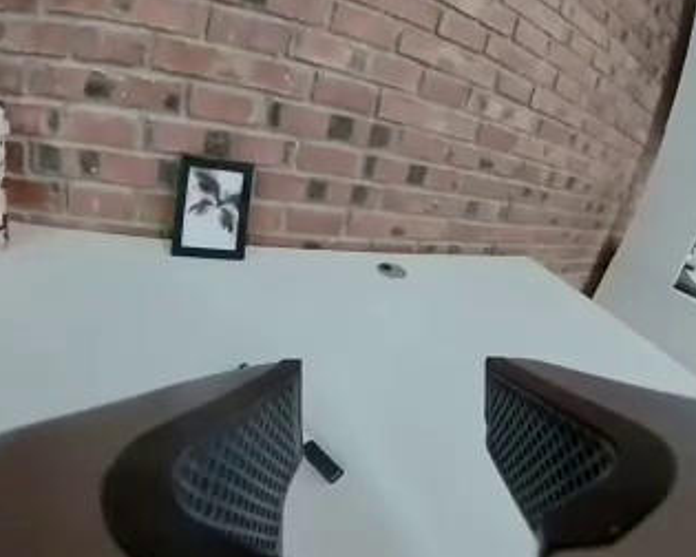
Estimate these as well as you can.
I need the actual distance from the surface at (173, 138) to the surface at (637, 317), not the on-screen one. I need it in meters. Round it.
1.43 m
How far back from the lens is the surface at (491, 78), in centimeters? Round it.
54 cm
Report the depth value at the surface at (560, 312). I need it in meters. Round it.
0.61 m
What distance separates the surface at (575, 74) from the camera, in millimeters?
598 mm
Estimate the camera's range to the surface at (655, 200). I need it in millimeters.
842 mm
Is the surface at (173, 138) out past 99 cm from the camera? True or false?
False
